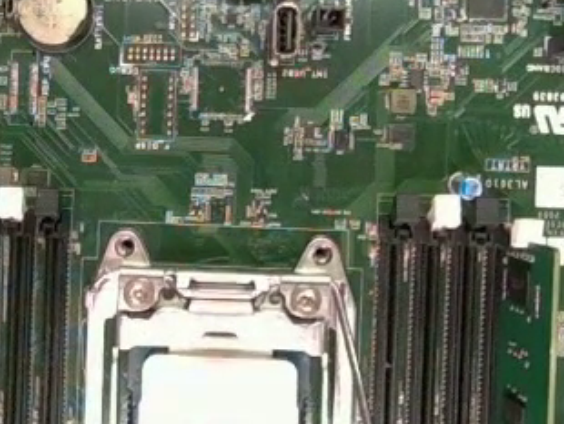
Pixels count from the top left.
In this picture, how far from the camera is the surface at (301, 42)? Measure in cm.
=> Somewhere near 21 cm.
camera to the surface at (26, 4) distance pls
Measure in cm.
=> Its depth is about 19 cm.
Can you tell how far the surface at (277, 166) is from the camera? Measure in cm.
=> It's roughly 21 cm from the lens.
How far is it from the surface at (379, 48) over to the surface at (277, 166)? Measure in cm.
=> Roughly 4 cm in a straight line.
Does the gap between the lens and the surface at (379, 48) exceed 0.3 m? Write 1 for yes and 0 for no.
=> 0
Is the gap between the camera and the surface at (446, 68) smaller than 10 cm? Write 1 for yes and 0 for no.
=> 0
